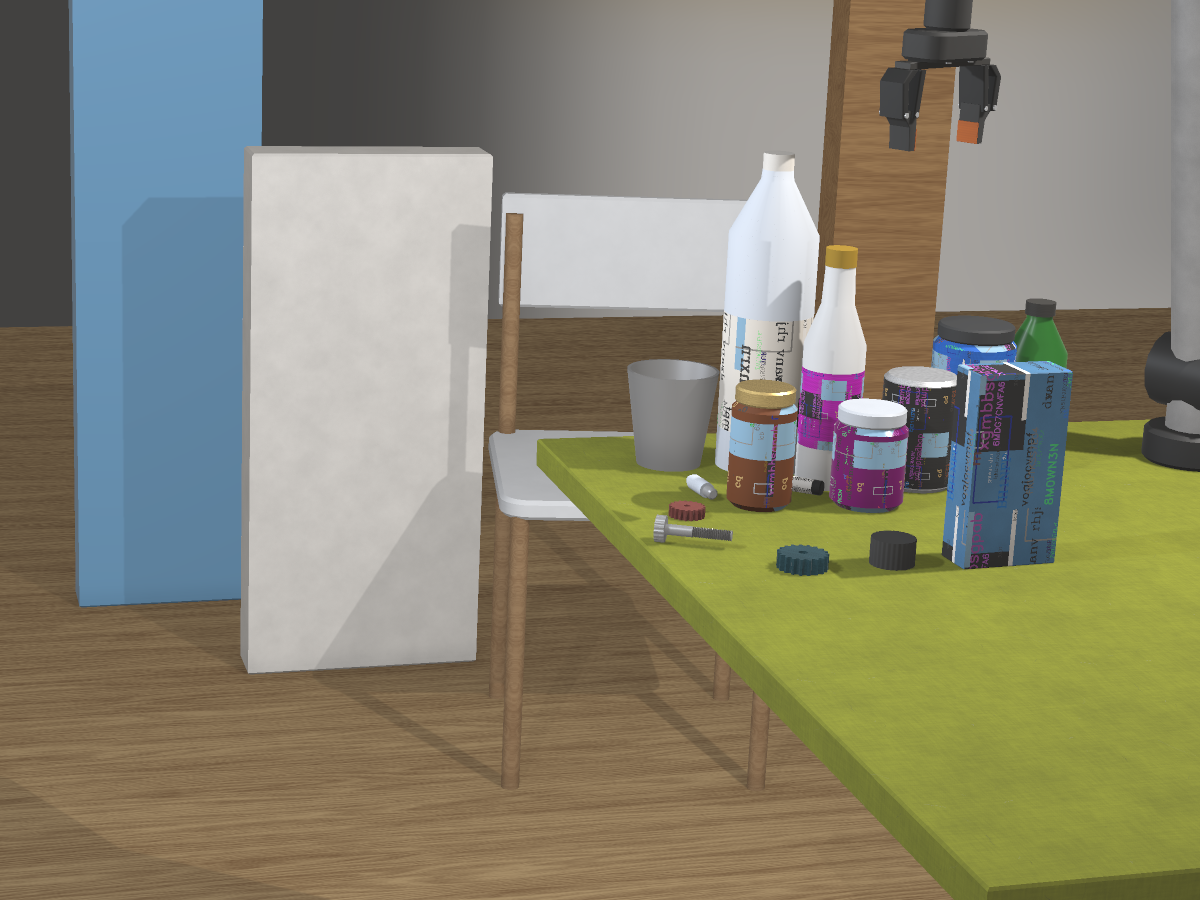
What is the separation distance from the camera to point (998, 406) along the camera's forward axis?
205.8cm

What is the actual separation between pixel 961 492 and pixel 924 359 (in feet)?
8.808

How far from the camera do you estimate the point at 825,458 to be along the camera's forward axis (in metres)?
2.303

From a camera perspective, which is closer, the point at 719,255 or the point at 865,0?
the point at 719,255

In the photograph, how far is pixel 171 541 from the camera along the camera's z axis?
439.2cm

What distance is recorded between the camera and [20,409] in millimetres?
5720

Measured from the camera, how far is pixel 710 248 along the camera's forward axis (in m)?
3.875

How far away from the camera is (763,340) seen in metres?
2.315

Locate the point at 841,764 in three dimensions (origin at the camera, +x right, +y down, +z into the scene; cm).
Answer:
(17.0, 22.1, 169.1)

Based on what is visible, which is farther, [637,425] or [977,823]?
[637,425]

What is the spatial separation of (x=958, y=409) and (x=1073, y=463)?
41.0 cm

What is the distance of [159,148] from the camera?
165.29 inches

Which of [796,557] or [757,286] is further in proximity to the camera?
[757,286]

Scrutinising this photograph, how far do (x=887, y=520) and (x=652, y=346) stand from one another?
4.483 metres

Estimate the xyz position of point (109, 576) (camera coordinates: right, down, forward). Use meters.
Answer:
(-0.891, 0.230, 4.376)

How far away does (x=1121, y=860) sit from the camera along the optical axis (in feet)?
4.984

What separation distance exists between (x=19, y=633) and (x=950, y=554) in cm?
251.5
